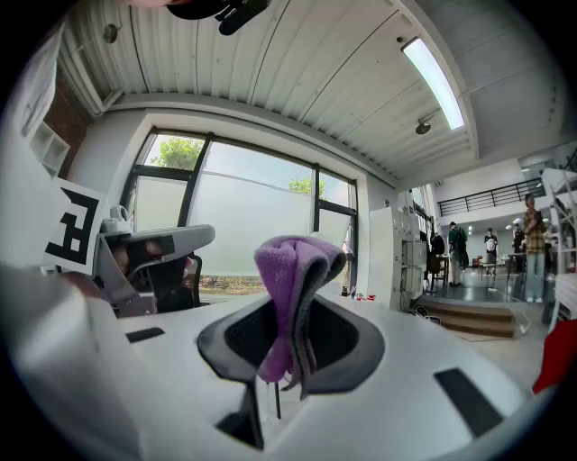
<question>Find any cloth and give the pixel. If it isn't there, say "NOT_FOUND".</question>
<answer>column 293, row 289</answer>
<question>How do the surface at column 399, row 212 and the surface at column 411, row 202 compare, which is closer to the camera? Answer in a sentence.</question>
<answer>Depth-wise, of the surface at column 399, row 212 and the surface at column 411, row 202, the nearer is the surface at column 399, row 212.</answer>
